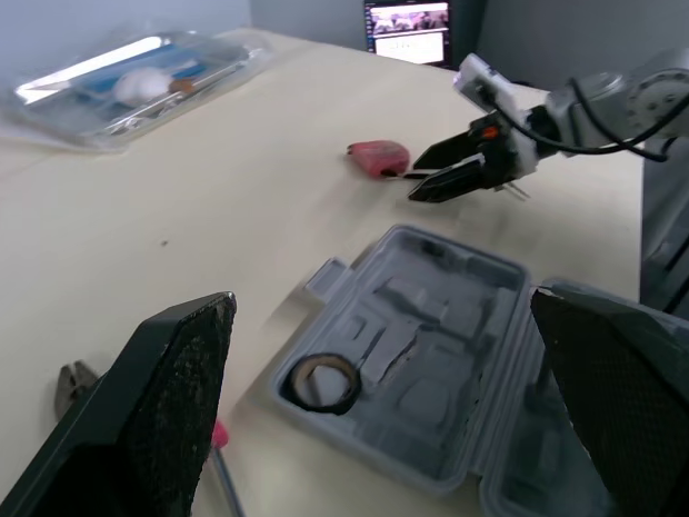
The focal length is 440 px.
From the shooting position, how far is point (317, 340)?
28.5 centimetres

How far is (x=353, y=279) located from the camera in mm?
327

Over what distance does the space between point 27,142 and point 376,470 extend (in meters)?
0.515

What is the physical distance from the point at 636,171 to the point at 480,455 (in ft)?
1.390

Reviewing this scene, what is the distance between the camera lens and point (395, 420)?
9.69 inches

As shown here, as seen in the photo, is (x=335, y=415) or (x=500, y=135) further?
(x=500, y=135)

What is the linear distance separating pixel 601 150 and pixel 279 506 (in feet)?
1.146

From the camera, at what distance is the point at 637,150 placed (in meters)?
0.349

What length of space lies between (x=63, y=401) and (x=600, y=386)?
10.65 inches

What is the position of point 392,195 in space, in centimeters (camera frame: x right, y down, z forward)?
(4.9, -6.4, 43.9)

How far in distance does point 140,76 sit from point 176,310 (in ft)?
1.848

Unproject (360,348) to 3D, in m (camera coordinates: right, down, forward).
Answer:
(0.011, 0.057, 0.282)

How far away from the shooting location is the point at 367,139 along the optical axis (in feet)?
1.741

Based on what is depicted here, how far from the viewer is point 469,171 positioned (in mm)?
403

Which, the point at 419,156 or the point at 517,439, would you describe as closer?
the point at 517,439

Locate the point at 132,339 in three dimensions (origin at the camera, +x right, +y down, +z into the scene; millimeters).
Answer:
(-34, 13, 71)

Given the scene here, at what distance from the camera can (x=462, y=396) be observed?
256 mm

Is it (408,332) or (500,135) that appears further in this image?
(500,135)

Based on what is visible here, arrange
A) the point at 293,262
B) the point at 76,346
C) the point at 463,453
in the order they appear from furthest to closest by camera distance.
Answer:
the point at 293,262
the point at 76,346
the point at 463,453

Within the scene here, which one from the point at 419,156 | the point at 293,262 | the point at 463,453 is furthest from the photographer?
the point at 419,156

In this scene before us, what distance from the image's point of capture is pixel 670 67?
1.040ft

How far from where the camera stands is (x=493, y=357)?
0.273 metres

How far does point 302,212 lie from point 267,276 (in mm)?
91
